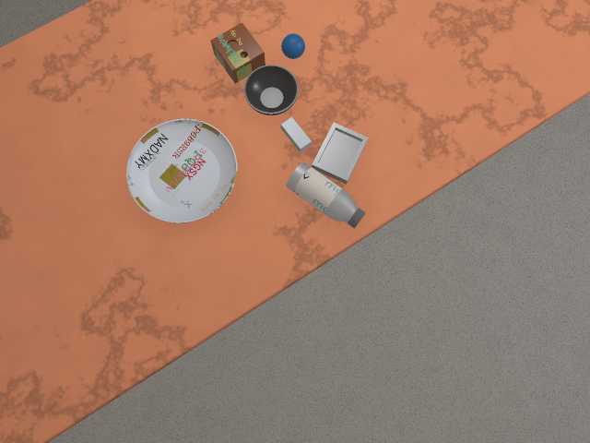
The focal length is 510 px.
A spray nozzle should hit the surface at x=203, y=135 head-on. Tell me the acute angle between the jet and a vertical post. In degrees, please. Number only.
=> 26
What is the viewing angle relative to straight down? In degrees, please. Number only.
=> 15
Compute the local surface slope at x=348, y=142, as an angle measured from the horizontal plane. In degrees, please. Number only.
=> 1
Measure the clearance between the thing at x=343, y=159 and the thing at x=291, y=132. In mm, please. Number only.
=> 17
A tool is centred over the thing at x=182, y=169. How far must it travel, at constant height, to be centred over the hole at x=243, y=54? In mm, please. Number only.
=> 211
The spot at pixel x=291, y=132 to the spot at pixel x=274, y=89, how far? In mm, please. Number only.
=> 90
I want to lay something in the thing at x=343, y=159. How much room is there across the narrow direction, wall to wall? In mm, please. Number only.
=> 48
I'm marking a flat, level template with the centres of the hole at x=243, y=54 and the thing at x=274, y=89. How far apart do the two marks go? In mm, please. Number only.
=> 71
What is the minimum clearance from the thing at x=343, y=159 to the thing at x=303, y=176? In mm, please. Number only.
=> 8
